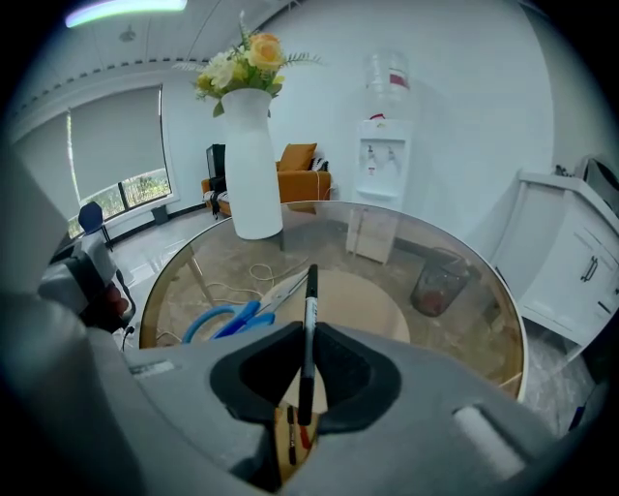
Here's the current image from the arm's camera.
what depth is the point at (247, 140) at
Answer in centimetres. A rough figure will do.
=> around 18 centimetres
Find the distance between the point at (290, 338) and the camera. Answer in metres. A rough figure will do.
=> around 0.09 metres
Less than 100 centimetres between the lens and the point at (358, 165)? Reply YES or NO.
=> YES
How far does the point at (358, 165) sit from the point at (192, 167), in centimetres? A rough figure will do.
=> around 297 centimetres
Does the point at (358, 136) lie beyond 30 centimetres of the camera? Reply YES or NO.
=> YES
